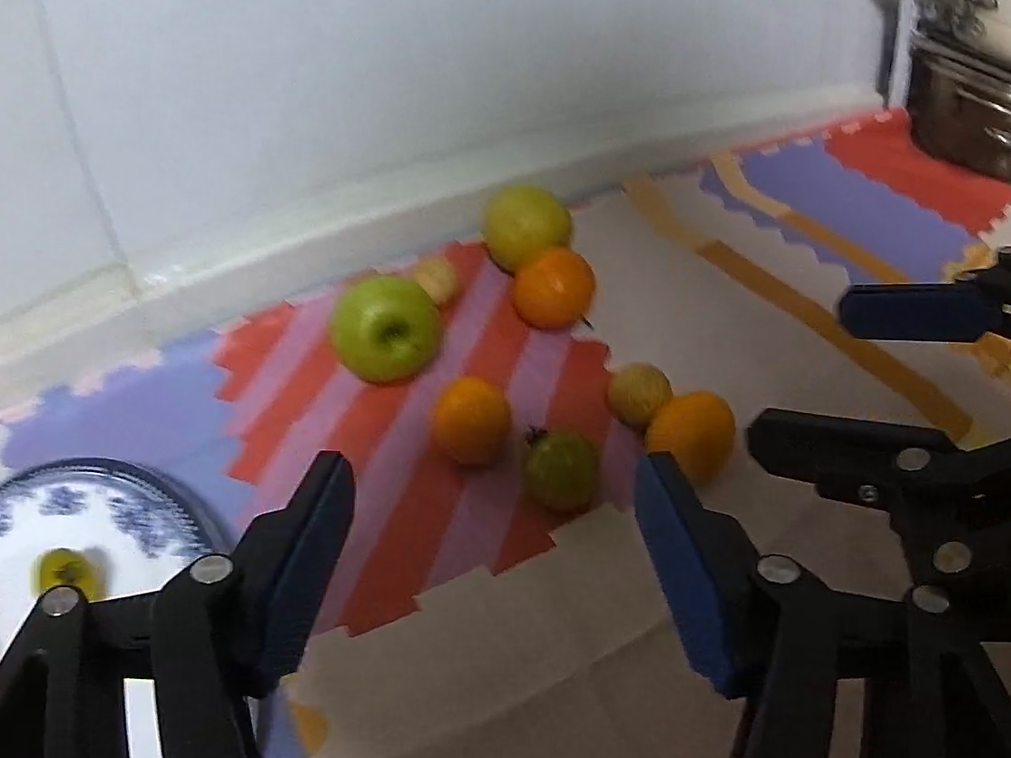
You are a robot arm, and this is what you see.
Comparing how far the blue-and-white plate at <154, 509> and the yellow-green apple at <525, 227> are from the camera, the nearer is the blue-and-white plate.
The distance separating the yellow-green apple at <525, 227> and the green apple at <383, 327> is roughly 9.9 cm.
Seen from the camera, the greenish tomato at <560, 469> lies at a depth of 18.5 cm.
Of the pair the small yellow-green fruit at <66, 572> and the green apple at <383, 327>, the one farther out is the green apple.
